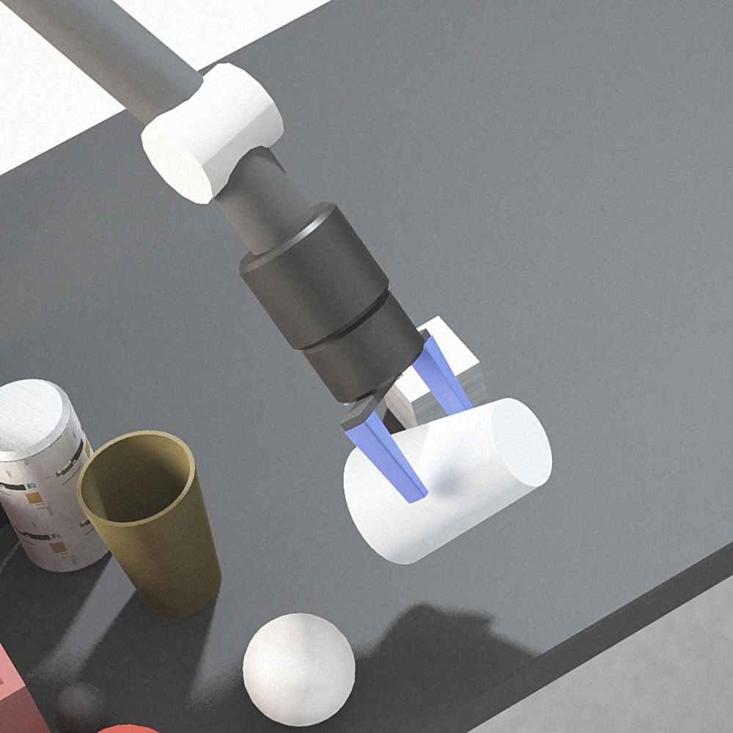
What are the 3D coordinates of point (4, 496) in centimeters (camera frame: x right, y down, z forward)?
(-22.6, 8.1, 168.0)

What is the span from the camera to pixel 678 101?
6.231 ft

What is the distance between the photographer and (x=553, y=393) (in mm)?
1744

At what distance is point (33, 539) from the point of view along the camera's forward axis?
1706 millimetres

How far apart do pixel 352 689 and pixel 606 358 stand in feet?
0.954

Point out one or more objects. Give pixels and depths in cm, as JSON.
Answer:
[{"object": "can", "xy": [45, 476], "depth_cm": 165.9}, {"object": "ball", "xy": [299, 669], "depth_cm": 156.6}]

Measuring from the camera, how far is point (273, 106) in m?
1.506

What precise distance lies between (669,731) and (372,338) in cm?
99.0

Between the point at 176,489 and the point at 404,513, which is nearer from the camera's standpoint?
the point at 404,513

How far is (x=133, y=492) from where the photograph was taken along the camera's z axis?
1678 millimetres

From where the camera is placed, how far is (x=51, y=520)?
168.8cm

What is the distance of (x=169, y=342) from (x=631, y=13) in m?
0.427

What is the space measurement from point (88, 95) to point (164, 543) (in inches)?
63.31

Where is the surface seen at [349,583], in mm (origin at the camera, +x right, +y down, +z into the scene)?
(-11, 135, 1677)

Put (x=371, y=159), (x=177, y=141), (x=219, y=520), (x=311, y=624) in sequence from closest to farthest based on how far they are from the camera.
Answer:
1. (x=177, y=141)
2. (x=311, y=624)
3. (x=219, y=520)
4. (x=371, y=159)

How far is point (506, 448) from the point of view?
152.5 cm

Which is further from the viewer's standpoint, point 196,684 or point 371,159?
point 371,159

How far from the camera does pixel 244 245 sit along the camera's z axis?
1.897 m
